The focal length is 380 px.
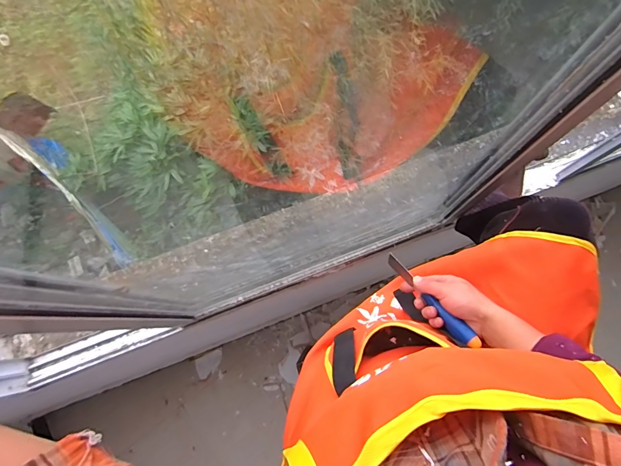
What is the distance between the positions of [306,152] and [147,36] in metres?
1.258

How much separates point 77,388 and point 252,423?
2.435 ft

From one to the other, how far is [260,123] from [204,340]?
171.5 centimetres

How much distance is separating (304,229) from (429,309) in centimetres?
44.3

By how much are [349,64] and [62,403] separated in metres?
2.513

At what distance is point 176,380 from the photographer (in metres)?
1.684

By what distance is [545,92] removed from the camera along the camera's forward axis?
0.425 m

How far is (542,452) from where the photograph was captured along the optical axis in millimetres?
209

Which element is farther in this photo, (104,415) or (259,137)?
(259,137)

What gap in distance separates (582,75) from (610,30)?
4.9 cm

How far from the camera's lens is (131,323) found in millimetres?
577

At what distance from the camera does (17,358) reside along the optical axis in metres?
0.833

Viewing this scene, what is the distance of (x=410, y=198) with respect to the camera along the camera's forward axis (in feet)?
2.960

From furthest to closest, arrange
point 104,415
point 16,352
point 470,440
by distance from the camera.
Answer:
point 104,415 → point 16,352 → point 470,440

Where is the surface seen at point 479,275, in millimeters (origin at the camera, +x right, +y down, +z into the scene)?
(239, 60, 524)

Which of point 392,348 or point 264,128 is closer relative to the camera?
point 392,348

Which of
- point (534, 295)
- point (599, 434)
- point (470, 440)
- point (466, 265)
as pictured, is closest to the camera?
point (599, 434)

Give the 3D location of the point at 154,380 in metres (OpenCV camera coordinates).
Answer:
(-0.668, 0.634, 1.670)

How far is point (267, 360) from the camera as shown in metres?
1.732

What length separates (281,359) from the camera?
5.681 feet

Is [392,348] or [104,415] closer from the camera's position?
[392,348]

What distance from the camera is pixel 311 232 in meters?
0.911

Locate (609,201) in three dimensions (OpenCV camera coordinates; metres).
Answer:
(1.451, -0.151, 1.772)
